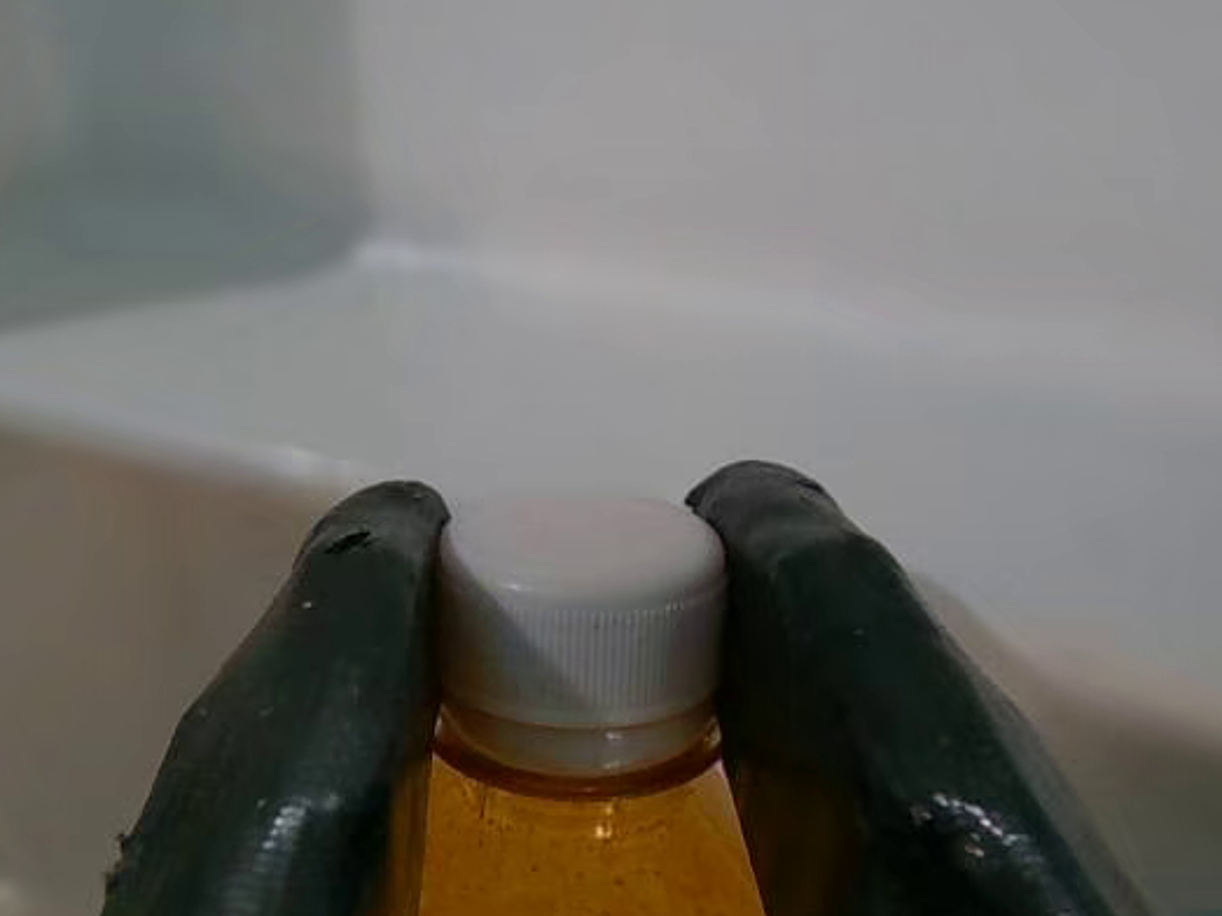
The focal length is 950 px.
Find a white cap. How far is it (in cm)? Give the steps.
Position in the image: (580, 613)
Endpoints: (581, 498), (581, 772)
Span in pixels = 772 − 498 = 274 px
Real span ≈ 2.4 cm
Distance from the camera = focal length × real span ÷ span in pixels = 950 × 2.4 ÷ 274 = 8.3 cm
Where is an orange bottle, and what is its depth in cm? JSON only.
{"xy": [606, 576], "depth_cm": 8.0}
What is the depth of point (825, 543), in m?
0.08
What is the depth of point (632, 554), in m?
0.08
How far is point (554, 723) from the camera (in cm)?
8.0
